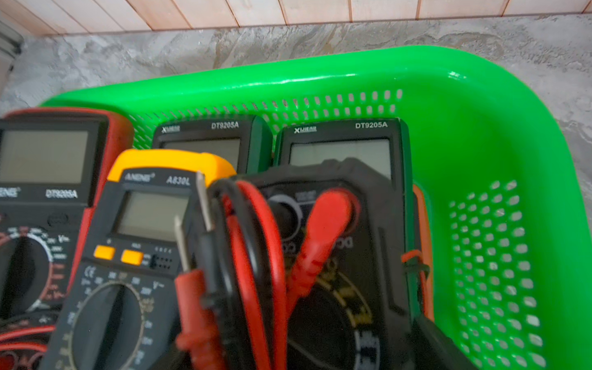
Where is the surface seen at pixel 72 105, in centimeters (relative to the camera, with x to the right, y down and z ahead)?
(-17.1, -5.7, 22.2)

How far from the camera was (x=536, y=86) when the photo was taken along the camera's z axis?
0.704 feet

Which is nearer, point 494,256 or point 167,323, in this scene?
point 167,323

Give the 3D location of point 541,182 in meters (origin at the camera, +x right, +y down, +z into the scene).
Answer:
(0.111, -0.001, 0.118)

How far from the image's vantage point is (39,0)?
1.254 ft

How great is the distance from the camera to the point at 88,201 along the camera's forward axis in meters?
0.18

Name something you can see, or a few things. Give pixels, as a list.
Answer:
- black multimeter [340, 299]

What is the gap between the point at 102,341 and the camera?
0.403 feet

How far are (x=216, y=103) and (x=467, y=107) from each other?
157 millimetres

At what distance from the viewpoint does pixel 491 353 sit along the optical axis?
0.478 ft

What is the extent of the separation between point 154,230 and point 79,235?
0.08m

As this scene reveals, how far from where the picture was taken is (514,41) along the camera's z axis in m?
0.23

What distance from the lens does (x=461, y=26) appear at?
247 millimetres

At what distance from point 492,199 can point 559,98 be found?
0.14 metres

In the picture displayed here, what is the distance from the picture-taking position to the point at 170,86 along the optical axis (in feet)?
0.64

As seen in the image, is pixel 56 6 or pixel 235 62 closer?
pixel 235 62

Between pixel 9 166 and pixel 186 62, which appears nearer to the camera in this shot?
pixel 9 166

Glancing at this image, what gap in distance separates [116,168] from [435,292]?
0.724 ft
